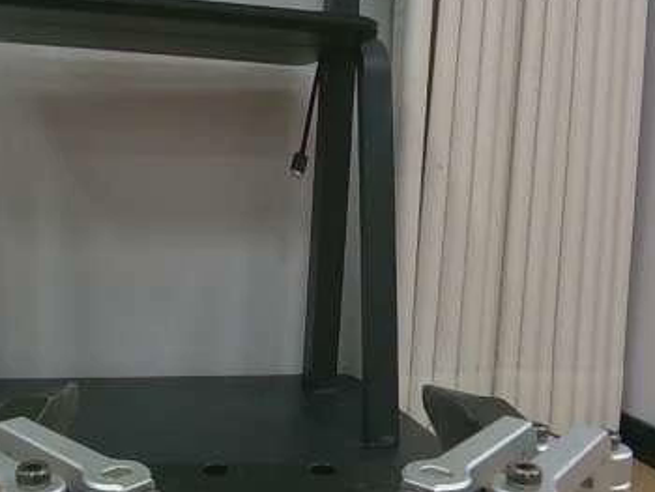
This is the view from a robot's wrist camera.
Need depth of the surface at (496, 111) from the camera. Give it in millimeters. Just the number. 1084
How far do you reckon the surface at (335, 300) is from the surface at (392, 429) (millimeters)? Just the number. 233
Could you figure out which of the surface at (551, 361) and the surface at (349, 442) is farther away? surface at (551, 361)
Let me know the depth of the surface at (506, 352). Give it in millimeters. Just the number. 1132
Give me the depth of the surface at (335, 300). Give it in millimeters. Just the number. 1073
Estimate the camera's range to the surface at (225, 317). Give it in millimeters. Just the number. 1145
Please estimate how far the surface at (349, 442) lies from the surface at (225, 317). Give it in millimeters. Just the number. 328
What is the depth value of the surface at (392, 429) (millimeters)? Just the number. 898
